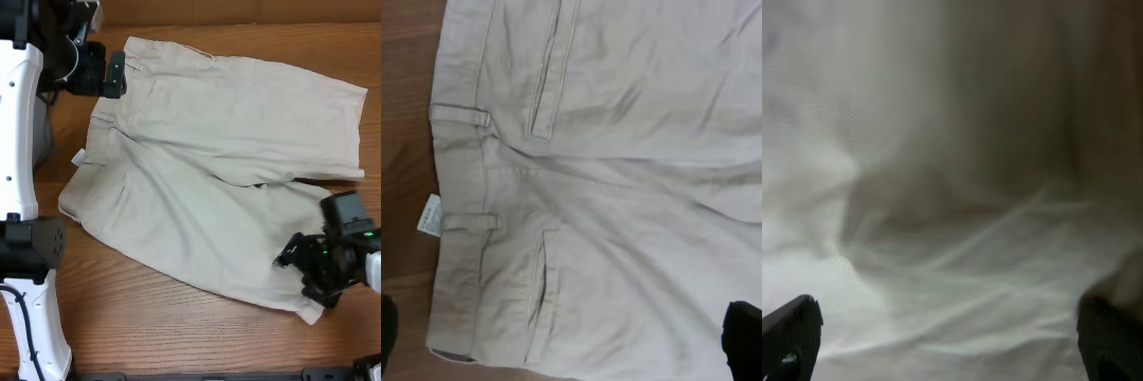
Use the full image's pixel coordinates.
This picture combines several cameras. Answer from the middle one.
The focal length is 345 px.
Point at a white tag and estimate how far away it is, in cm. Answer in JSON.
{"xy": [429, 215], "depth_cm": 32.6}
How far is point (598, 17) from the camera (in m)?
0.327
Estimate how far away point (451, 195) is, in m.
0.327
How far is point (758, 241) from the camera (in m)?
0.392
